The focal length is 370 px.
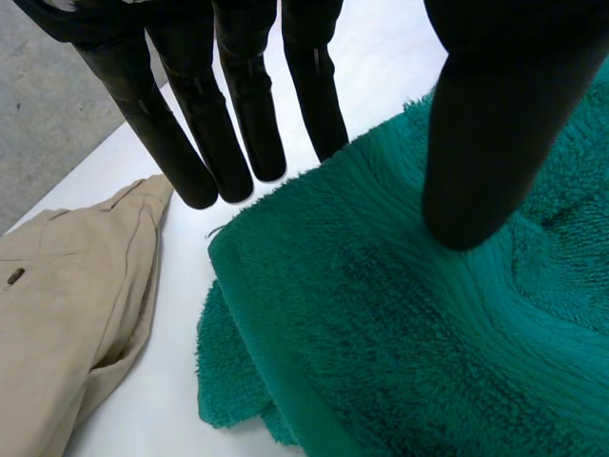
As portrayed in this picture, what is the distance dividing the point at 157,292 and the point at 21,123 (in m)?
0.405

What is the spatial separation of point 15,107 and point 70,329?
40.8 cm

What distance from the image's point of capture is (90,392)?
214mm

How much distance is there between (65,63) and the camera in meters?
0.499

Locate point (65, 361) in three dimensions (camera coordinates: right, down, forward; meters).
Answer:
(-0.138, 0.074, 0.212)

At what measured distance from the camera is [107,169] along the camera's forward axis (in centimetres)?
48.2

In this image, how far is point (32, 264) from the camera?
30.4cm

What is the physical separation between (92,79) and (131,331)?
0.444 meters

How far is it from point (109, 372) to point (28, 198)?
0.437 m

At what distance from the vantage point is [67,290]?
0.868 feet

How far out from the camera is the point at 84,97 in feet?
1.724

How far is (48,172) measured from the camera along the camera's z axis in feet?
1.741

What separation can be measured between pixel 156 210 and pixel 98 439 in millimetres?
162

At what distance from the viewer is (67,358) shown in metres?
0.214

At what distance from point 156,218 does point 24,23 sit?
377 millimetres

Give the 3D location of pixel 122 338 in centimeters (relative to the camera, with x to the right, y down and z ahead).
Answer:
(-11.4, 6.6, 23.0)

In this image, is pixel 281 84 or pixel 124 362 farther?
pixel 281 84

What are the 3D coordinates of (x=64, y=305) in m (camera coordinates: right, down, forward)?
(-0.165, 0.050, 0.254)

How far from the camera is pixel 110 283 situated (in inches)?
9.94

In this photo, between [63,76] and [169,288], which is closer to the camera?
[169,288]
